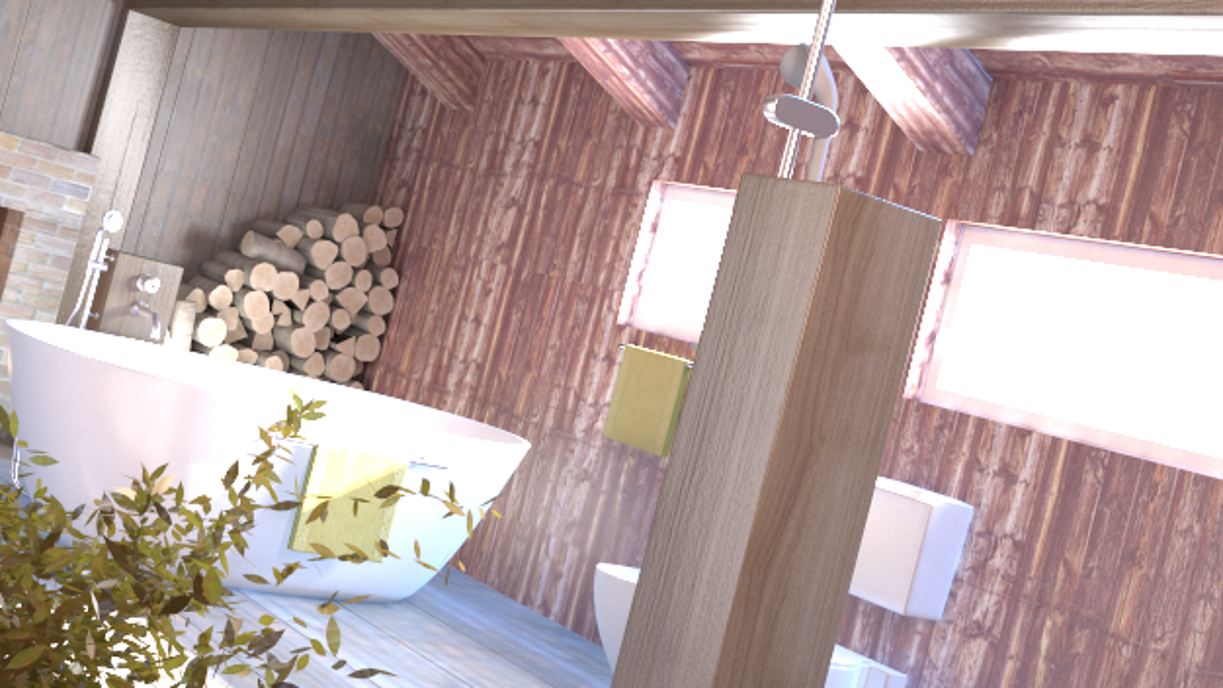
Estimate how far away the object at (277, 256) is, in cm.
800.7
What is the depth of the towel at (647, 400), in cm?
639.0
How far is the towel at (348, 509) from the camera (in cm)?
563.2
